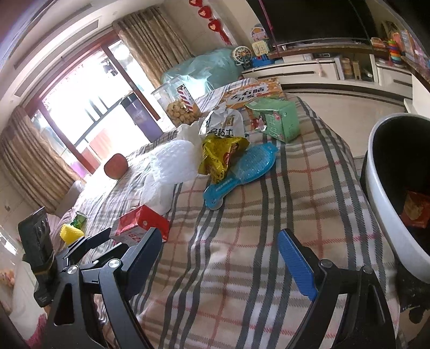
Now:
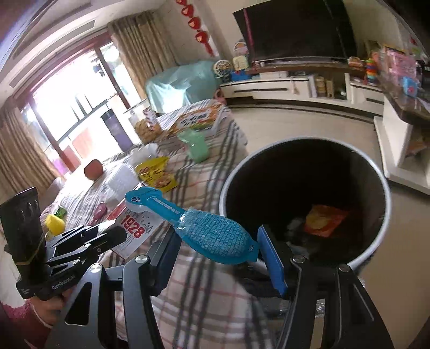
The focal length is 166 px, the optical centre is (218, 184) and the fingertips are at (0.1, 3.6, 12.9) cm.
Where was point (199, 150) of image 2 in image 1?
[290, 123]
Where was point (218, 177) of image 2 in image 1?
[341, 159]
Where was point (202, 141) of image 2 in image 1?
[294, 111]
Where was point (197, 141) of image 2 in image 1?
[287, 110]
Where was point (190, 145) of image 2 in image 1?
[280, 115]
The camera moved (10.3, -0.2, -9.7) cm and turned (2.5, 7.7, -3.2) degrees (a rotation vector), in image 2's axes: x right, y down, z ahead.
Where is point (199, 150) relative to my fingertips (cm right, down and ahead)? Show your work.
In image 1: (290, 123)
Lens distortion: too large to triangulate
Depth ≈ 29.5 cm
Right of the camera = (x − centre x) × depth / focal length = (199 − 218) × 29.5 / 166 = -3.4 cm
Down from the camera = (y − centre y) × depth / focal length = (150 − 184) × 29.5 / 166 = -6.0 cm
Offset = (right, down, depth) − fingertips = (-3.4, -6.0, 29.5) − (0.1, 3.6, 12.9) = (-3.5, -9.6, 16.6) cm
If I closed now, would that point be between the fingertips? no
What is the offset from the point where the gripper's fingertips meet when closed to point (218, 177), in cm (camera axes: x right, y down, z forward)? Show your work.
In image 1: (341, 159)
Lens distortion: too large to triangulate
Depth ≈ 24.2 cm
Right of the camera = (x − centre x) × depth / focal length = (218 − 218) × 24.2 / 166 = 0.0 cm
Down from the camera = (y − centre y) × depth / focal length = (177 − 184) × 24.2 / 166 = -1.0 cm
Offset = (right, down, depth) − fingertips = (0.0, -1.0, 24.2) − (0.1, 3.6, 12.9) = (-0.1, -4.6, 11.3) cm
If I closed now, would that point be between the fingertips? no
